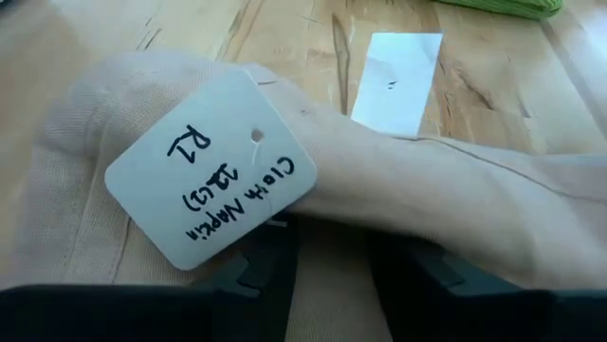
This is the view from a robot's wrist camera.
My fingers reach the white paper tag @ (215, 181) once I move 3.6 cm left, 2.3 cm up and 1.4 cm back.
